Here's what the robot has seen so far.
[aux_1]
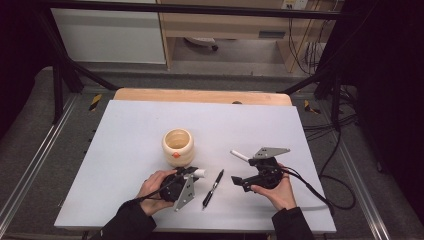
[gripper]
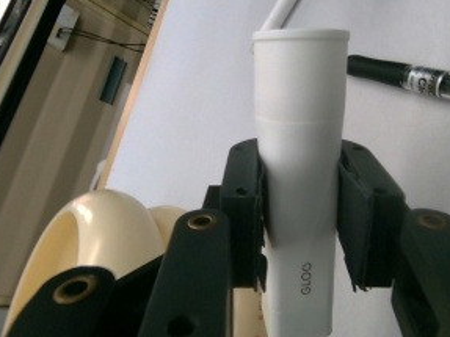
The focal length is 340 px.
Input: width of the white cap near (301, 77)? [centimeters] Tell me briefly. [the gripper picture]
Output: The white cap near (301, 77) is roughly 2.0 cm across.
